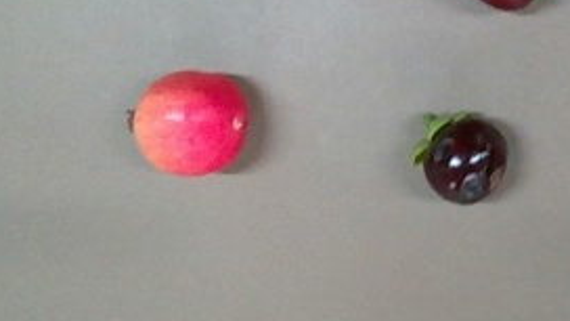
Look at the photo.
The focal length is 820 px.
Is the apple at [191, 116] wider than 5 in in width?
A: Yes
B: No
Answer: B
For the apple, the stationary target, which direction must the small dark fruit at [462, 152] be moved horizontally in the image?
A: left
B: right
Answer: A
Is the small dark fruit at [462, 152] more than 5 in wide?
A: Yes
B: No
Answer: B
